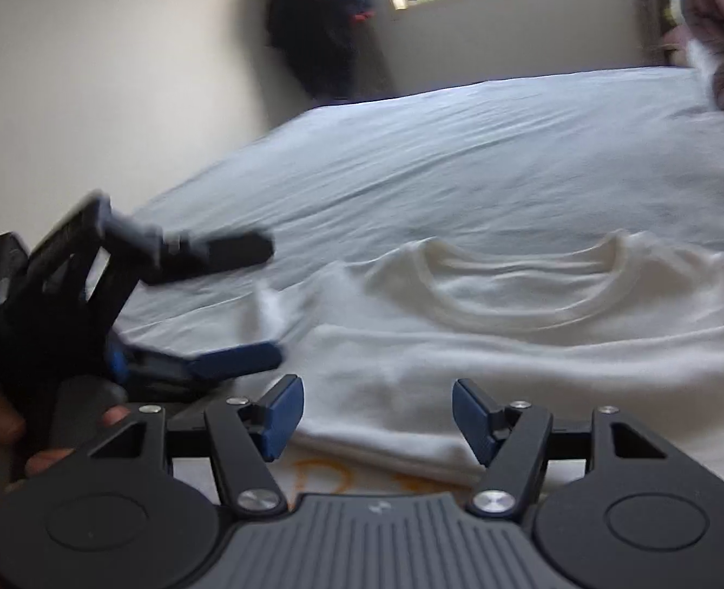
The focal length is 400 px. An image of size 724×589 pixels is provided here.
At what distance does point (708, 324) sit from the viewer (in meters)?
0.164

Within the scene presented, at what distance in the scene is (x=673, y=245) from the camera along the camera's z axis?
230 mm

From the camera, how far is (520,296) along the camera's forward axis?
25.3cm

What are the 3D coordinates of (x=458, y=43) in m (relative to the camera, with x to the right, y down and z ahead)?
(0.570, -1.510, 2.019)

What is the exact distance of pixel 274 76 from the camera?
2236mm

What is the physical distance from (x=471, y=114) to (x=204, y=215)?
2.067 feet

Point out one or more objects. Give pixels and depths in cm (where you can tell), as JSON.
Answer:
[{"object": "bed", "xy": [482, 155], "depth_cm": 53.4}, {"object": "cream T-shirt", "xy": [536, 340]}]

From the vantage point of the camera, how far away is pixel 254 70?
2.120 meters

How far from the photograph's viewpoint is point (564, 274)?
0.255 meters

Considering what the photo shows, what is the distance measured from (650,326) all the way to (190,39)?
7.801 feet

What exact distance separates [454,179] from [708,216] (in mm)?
314

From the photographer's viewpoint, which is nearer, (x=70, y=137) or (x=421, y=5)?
(x=70, y=137)

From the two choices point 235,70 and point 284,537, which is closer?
point 284,537

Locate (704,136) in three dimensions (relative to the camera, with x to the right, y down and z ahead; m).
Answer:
(0.457, -0.209, 0.356)

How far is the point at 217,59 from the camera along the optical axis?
1.902 meters

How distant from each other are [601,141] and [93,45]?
2.055 metres

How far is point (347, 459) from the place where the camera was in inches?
6.39

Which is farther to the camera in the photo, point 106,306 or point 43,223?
point 43,223
